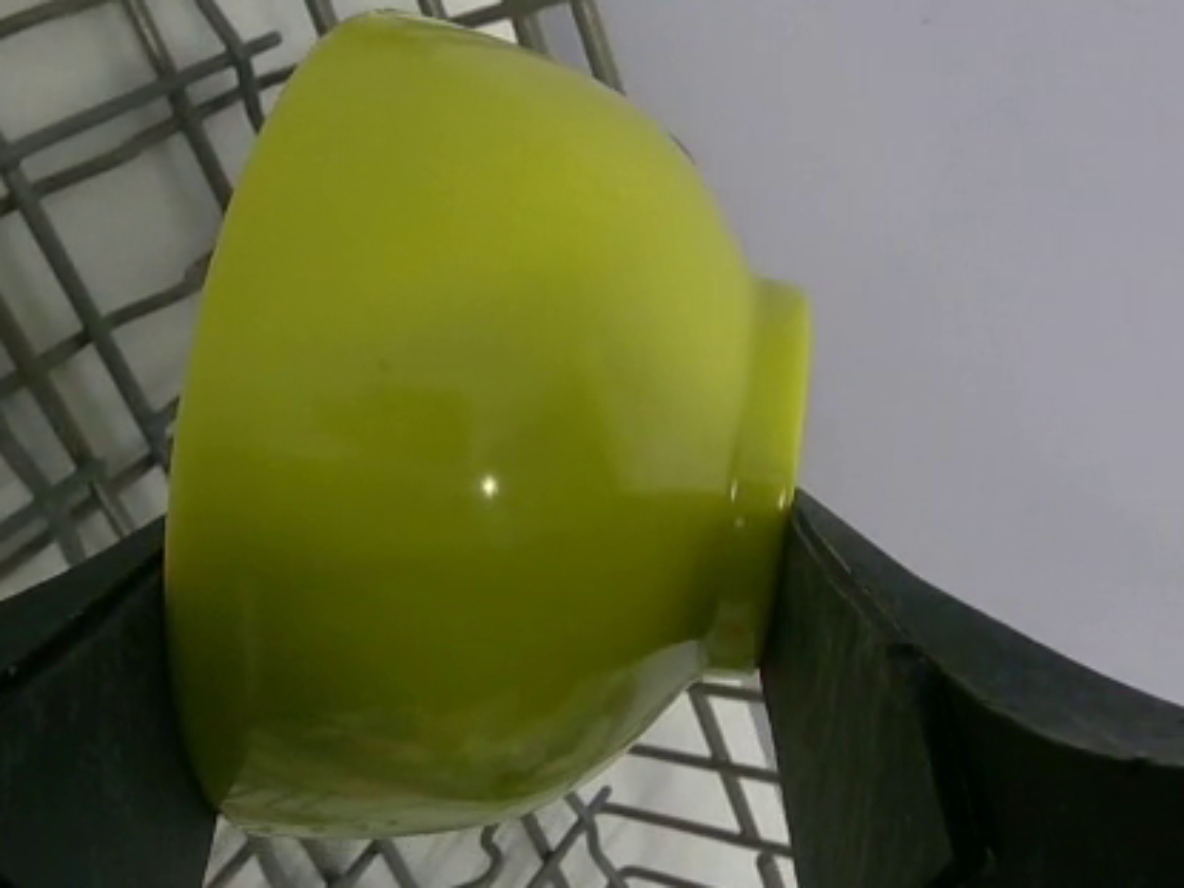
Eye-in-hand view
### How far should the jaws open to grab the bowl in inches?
Roughly 2.5 inches.

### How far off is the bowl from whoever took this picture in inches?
Roughly 4.1 inches.

